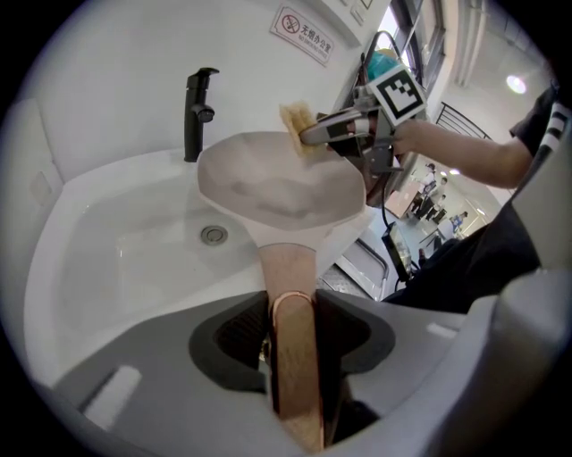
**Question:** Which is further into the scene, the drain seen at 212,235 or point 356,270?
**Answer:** point 356,270

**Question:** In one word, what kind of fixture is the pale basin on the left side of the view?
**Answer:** Sink

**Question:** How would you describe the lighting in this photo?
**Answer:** Bright indoor lighting

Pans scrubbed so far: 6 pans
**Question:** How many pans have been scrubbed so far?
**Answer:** 6 pans

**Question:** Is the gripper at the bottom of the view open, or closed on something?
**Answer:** It is closed on the handle of a pan-like utensil.

